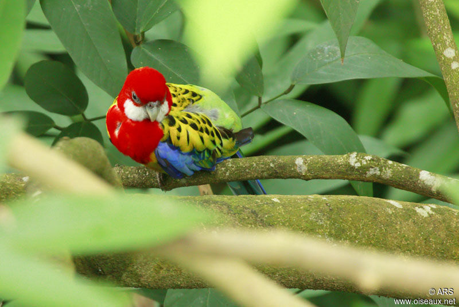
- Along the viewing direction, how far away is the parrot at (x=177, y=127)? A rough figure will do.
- 0.62 m
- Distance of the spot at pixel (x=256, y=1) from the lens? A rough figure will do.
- 0.28 m
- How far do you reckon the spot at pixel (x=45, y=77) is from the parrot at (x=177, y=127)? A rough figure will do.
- 0.11 m
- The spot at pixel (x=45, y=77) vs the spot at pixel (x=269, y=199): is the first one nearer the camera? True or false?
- False
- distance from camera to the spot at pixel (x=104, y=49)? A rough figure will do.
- 0.52 m
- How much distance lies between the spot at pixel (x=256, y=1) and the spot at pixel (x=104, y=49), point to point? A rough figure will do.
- 0.26 m
